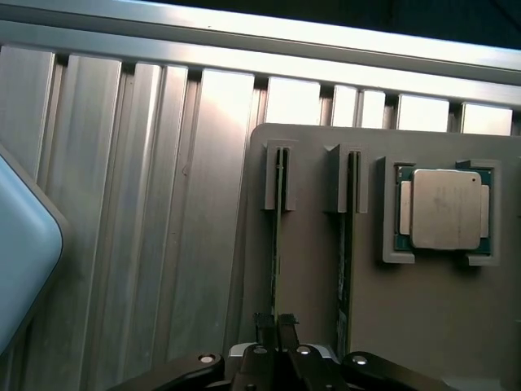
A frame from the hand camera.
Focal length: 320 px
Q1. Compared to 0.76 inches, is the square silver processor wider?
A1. Yes

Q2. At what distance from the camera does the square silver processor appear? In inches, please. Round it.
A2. The depth is 7 inches.

